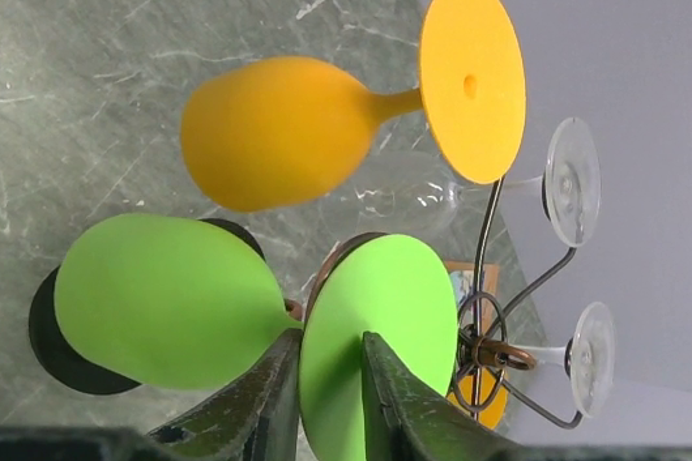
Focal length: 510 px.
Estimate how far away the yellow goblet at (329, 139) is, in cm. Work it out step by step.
True size ≈ 17.2 cm
Endpoints: (204, 191), (521, 60)
Size in the image = √((521 − 204)² + (191 − 60)²) = 343 px
Depth = focal length × true size ÷ size in the image = 510 × 17.2 ÷ 343 = 25.6 cm
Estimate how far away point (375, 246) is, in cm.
15.0
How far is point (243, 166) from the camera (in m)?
0.260
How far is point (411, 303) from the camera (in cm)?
16.5
